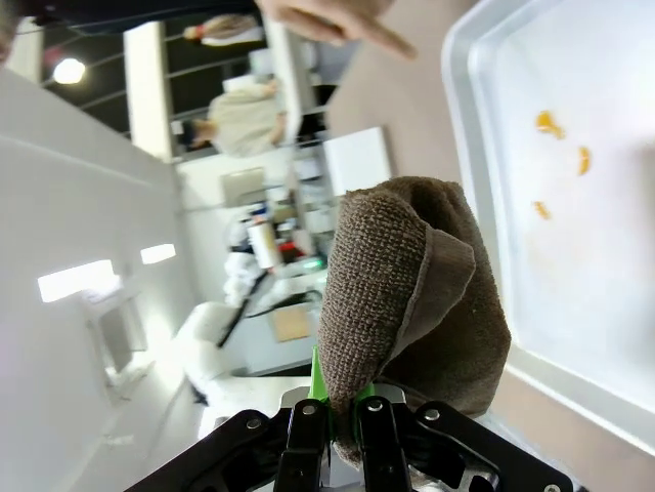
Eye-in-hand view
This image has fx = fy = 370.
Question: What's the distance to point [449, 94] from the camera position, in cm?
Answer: Roughly 35.9 cm from the viewpoint.

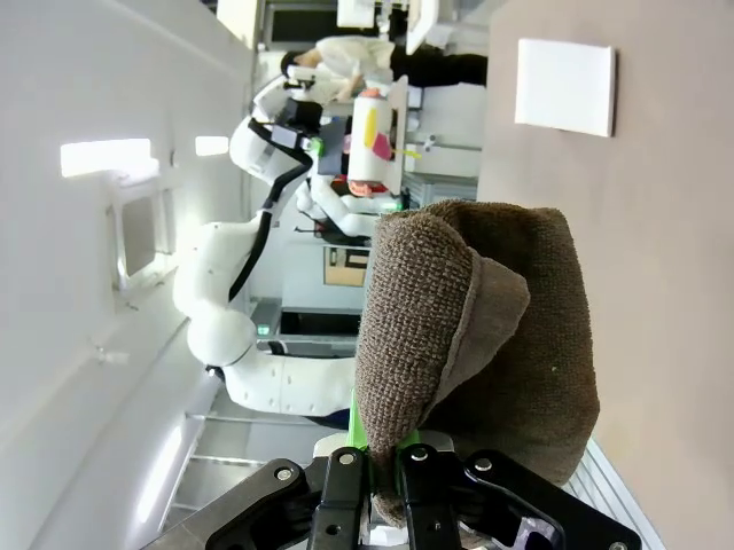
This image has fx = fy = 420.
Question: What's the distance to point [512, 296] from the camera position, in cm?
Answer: Roughly 10.9 cm from the viewpoint.

